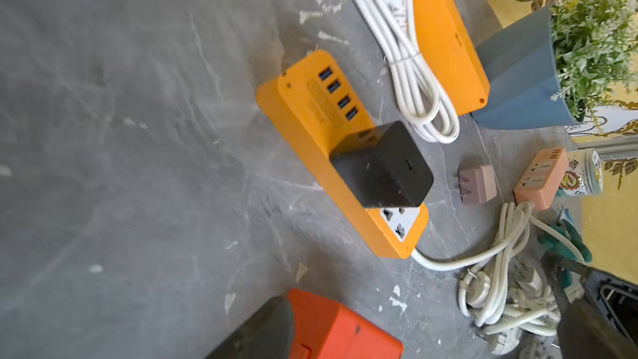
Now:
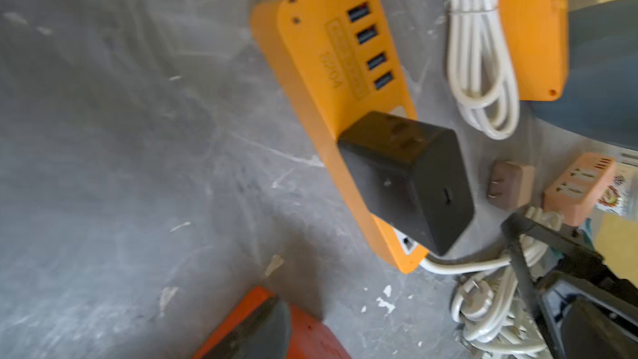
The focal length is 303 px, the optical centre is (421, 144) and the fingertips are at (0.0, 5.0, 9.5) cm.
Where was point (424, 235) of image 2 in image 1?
[400, 192]
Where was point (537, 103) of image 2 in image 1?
[476, 114]
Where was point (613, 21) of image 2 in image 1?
[505, 41]
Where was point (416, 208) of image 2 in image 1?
[389, 172]
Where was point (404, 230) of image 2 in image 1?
[388, 202]
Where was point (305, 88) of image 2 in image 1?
[301, 126]
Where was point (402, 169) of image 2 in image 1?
[373, 152]
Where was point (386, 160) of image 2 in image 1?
[362, 152]
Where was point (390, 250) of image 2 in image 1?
[387, 239]
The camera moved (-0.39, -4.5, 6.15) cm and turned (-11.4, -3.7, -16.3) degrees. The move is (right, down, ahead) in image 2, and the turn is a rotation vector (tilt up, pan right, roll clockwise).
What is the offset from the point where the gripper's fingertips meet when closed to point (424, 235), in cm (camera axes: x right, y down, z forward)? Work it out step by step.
Match in image 1: (400, 192)
Lens distortion: small
Corrected for the turn = (400, 192) rotated by (11.4, 3.7, 16.3) degrees = (416, 127)
Disparity in y = 127 − 235 = -108 px
Pixels from centre = 127 − 144 = -17 px
Depth = (focal length × move down − pixels from centre × move ahead) ÷ disparity = (303 × (-4.5) − (-17) × 6.15) ÷ (-108) = (-1363.5 − (-104.55)) ÷ (-108) = -1258.95 ÷ (-108) = 11.7 cm
Right of the camera ≈ 0.1 cm
Down from the camera ≈ 3.3 cm
From the fingertips = (right, down, depth) − fingertips = (0.1, 3.3, 11.7) − (0.0, 5.0, 9.5) = (0.1, -1.7, 2.2) cm
Between the fingers? no
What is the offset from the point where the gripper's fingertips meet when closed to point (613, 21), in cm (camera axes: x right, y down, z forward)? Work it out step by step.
Match in image 1: (505, 41)
Lens distortion: small, but non-square pixels can throw off triangulation
Depth by eye ≈ 25.3 cm
Right of the camera ≈ 16.1 cm
Down from the camera ≈ -9.6 cm
From the fingertips = (right, down, depth) − fingertips = (16.1, -9.6, 25.3) − (0.0, 5.0, 9.5) = (16.1, -14.6, 15.8) cm
Between the fingers? no
